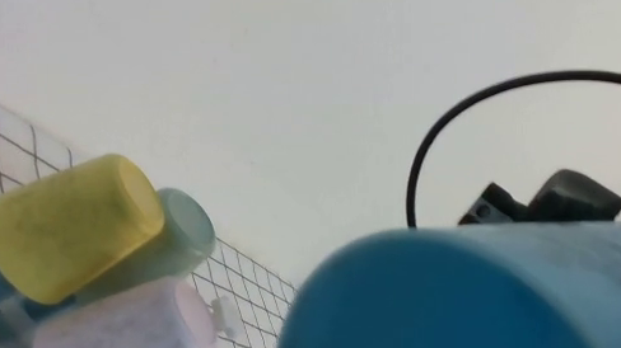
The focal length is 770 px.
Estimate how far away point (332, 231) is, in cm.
93.0
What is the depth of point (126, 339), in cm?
42.3
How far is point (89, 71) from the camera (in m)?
0.635
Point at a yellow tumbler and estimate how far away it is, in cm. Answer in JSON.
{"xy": [64, 227], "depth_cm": 43.3}
